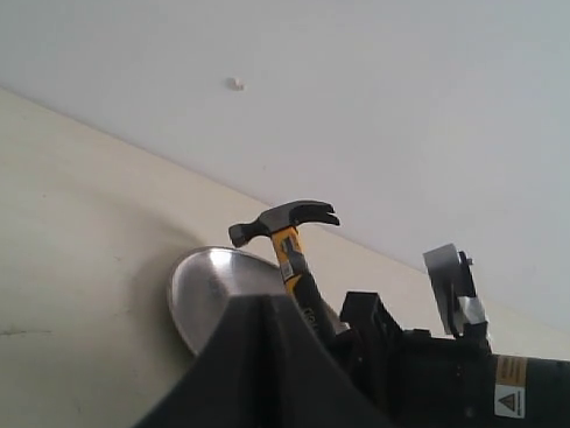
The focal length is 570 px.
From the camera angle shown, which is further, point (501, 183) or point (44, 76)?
point (501, 183)

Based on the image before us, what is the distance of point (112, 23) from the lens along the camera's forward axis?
588 mm

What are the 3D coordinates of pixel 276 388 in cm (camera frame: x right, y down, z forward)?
(-0.1, 2.6, 8.6)

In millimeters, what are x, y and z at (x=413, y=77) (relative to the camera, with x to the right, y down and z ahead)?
(149, -159, 670)

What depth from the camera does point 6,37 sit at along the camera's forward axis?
1.913 feet

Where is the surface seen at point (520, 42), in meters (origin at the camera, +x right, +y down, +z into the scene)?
(0.268, -0.196, 0.664)

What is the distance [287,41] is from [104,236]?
0.293 m

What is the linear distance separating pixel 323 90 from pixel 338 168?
0.110 metres

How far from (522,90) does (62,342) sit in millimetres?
584

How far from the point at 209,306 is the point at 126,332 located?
0.092 m

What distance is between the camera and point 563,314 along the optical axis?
0.927m

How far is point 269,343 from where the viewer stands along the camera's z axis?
0.318 feet

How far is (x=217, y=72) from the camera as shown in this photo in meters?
0.635

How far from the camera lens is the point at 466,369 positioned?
0.334 metres

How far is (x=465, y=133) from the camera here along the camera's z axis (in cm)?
72.2

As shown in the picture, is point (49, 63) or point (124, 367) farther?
point (49, 63)

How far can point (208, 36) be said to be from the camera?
60.9 centimetres

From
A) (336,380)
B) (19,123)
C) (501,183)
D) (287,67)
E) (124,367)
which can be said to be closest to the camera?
(336,380)

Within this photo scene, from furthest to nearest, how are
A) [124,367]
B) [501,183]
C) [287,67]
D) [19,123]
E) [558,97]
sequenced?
[501,183], [558,97], [287,67], [19,123], [124,367]

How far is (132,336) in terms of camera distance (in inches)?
16.53

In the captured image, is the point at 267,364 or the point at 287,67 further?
the point at 287,67

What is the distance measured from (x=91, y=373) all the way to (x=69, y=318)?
1.86 inches

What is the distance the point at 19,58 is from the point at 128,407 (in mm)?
412
